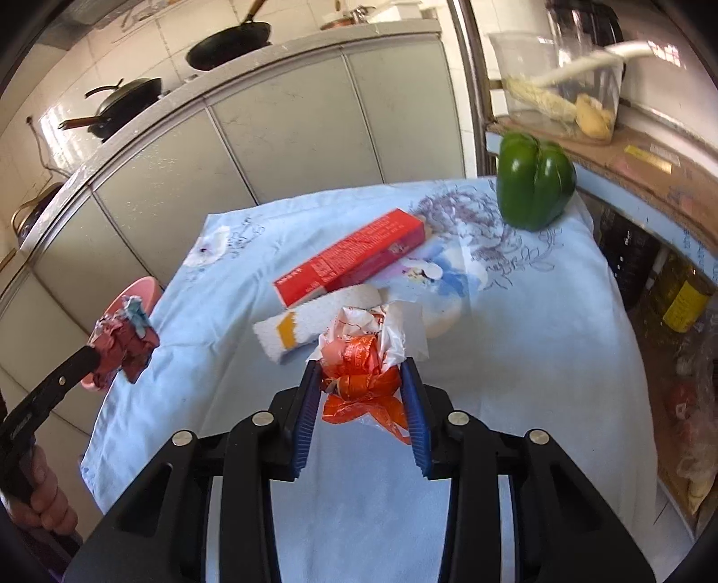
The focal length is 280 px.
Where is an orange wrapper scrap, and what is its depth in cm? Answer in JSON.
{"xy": [362, 349], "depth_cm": 11.4}
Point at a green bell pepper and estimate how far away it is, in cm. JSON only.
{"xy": [534, 176], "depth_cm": 17.1}
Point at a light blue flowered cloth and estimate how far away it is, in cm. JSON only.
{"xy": [532, 341], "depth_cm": 15.4}
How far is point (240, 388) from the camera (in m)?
0.19
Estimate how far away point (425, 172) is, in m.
0.91
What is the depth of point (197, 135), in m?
0.52
